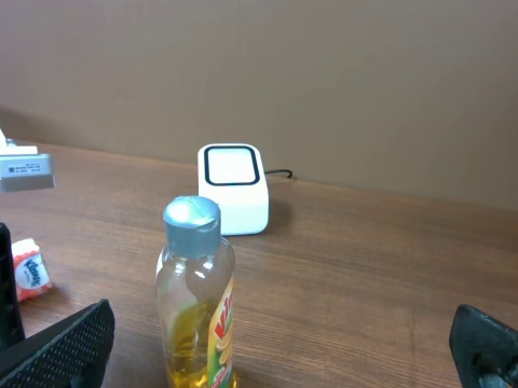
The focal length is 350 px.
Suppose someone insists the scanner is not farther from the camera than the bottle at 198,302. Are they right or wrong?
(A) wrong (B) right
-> (A)
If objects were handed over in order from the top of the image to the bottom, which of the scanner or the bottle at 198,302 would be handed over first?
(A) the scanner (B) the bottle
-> (A)
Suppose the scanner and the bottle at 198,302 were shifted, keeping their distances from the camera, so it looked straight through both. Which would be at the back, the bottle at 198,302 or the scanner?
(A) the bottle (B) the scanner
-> (B)
